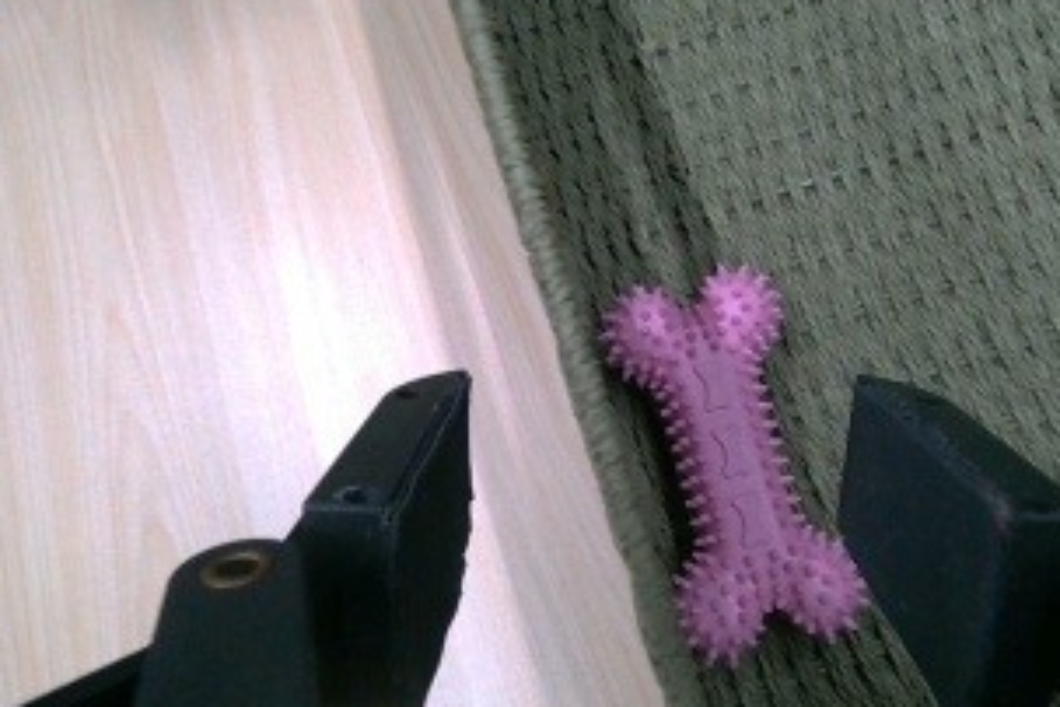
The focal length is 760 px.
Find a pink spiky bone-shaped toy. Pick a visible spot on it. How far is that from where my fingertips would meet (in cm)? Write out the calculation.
Where the fingertips would meet: pixel (643, 415), depth ~ 11.2 cm
Pink spiky bone-shaped toy: pixel (767, 565), depth ~ 22.1 cm
Ahead = object depth - fingertip depth = 22.1 - 11.2 = 10.9 cm
Right of the fingertips ~ 4.5 cm
Down from the fingertips ~ 5.0 cm
Straight-line distance = sqrt(ahead**2 + right**2 + down**2) = sqrt(10.9**2 + 4.5**2 + 5.0**2) = 12.8 cm
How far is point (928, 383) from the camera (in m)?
0.256
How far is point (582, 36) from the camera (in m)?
0.300
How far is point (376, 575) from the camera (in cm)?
7.2
